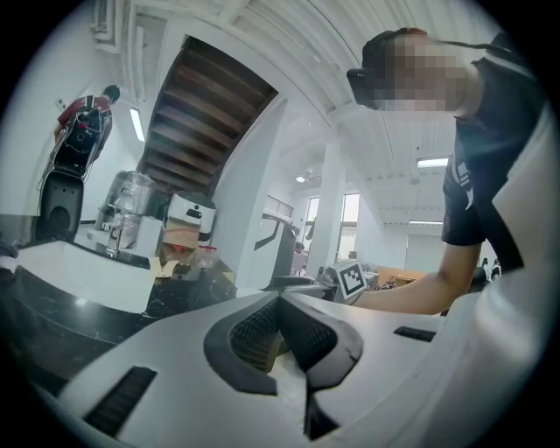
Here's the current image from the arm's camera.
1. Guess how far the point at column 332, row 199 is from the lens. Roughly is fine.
Depth: 1.45 m.
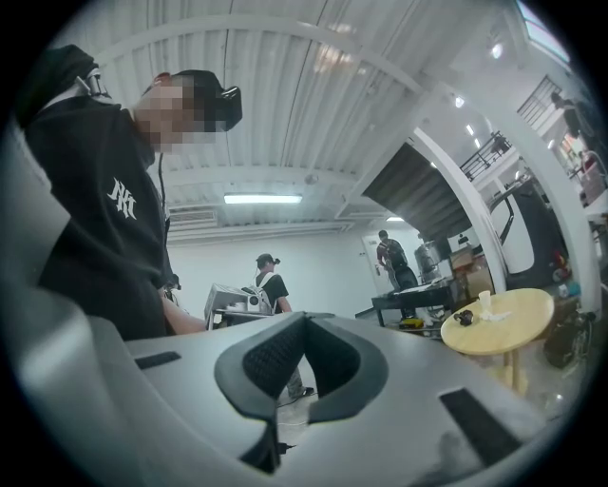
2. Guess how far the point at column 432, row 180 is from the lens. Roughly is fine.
Depth: 1.85 m.
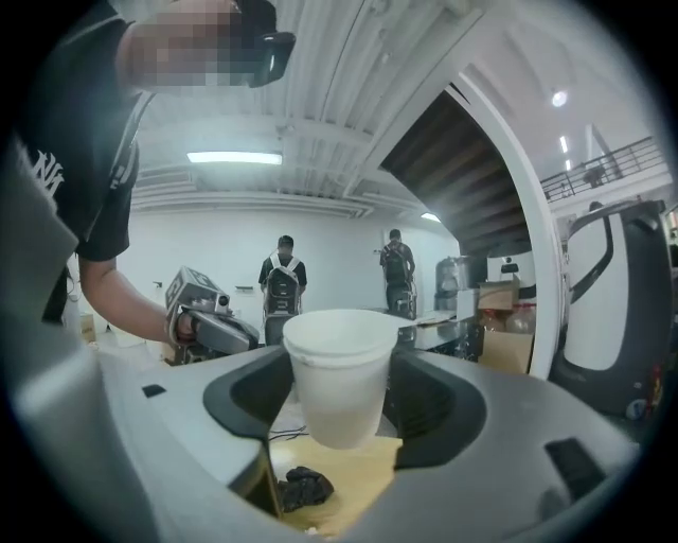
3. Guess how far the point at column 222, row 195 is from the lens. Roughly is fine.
Depth: 2.07 m.
